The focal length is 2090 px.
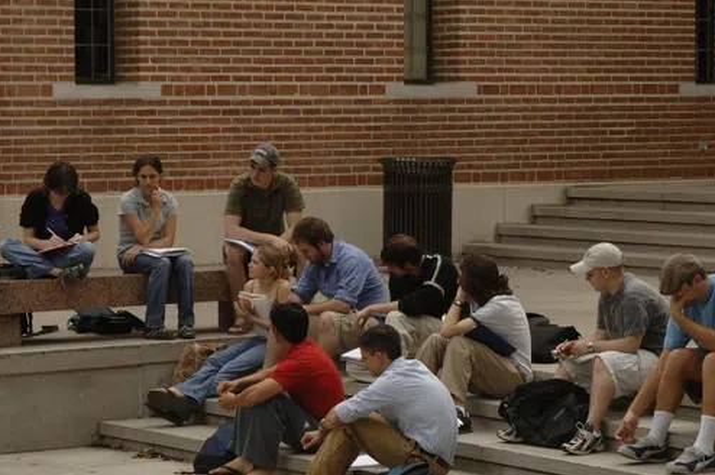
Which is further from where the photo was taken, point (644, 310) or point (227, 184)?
point (227, 184)

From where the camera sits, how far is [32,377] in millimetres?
14358

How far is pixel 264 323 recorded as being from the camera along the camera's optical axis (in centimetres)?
1381

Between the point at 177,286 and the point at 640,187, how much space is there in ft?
27.4

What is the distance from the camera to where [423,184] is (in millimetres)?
20140

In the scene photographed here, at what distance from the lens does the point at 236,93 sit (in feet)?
65.6

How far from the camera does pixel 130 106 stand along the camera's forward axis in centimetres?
1934

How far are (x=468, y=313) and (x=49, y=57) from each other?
7.12 meters

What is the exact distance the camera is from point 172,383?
14.9 meters

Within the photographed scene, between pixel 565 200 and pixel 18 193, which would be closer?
pixel 18 193

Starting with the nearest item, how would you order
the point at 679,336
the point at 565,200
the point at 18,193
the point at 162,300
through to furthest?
the point at 679,336
the point at 162,300
the point at 18,193
the point at 565,200

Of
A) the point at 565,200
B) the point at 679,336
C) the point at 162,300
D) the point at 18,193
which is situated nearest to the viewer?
the point at 679,336

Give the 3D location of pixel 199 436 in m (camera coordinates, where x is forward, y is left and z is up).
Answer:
(14.08, 1.07, -1.34)

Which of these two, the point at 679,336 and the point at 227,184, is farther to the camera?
the point at 227,184

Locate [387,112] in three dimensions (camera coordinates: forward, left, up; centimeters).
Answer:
(2105, -30, 126)

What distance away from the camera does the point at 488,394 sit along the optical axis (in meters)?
13.1

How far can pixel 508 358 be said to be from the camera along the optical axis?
12941 mm

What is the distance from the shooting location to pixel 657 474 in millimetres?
11315

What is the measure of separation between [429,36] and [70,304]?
7935mm

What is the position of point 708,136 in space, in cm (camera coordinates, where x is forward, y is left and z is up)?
(2323, -390, 112)

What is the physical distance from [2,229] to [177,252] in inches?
150

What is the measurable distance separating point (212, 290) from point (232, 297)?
0.16m

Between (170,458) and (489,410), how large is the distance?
7.95 feet
